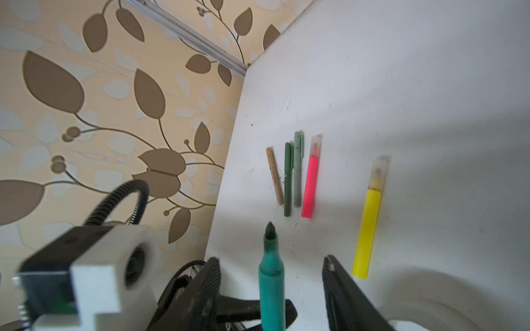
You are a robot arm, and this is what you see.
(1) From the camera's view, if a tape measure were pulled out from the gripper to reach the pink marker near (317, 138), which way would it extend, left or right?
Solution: right
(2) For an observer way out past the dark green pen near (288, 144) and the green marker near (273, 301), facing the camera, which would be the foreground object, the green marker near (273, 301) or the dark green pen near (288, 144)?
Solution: the dark green pen
